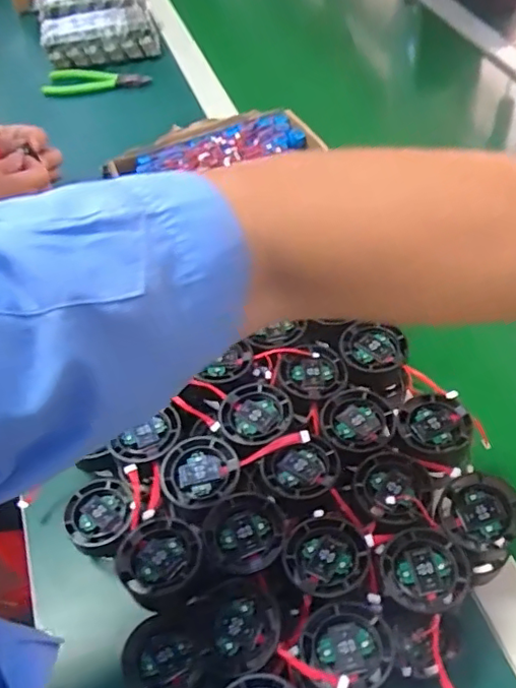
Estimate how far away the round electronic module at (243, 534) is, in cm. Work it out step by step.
Endpoints: (244, 493), (244, 576)
Physical size ≈ 5.3 cm
Apparent size = 576 - 493 = 83 px
Focal length ≈ 580 px
Depth = focal length · physical size / apparent size = 580 · 5.3 / 83 = 37.0 cm
